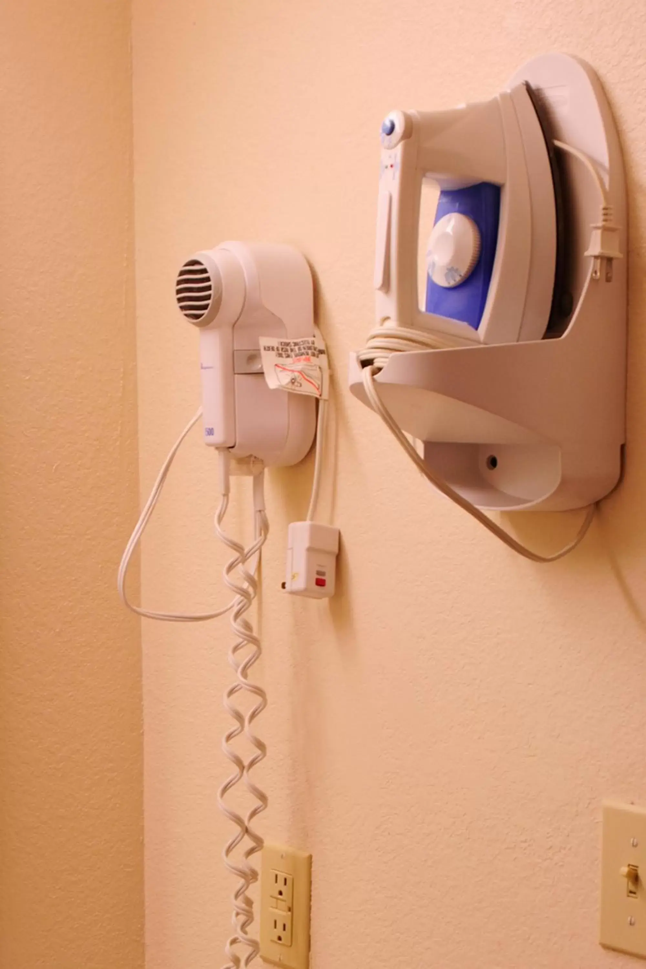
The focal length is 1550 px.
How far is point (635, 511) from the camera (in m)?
1.13
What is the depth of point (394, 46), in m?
1.29
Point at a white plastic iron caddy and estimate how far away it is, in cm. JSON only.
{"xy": [524, 344], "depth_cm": 108.7}
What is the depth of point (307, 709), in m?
1.38
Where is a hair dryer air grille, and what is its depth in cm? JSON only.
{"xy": [194, 290], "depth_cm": 133.0}
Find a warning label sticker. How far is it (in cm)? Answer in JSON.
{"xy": [296, 365], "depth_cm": 133.7}
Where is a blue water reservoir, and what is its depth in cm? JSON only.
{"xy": [480, 275], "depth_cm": 111.4}
